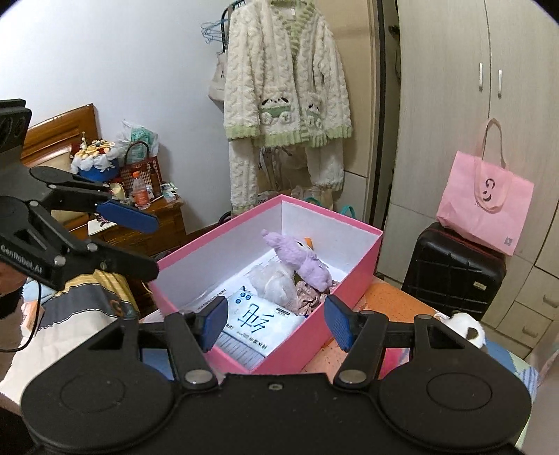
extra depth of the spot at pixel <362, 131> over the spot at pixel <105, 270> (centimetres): 95
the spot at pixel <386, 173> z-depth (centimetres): 120
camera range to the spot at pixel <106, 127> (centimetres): 105
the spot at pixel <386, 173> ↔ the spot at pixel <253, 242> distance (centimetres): 101
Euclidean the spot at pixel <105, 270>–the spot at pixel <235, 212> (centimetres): 100
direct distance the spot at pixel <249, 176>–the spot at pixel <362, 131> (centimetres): 58
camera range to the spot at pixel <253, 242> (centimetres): 47
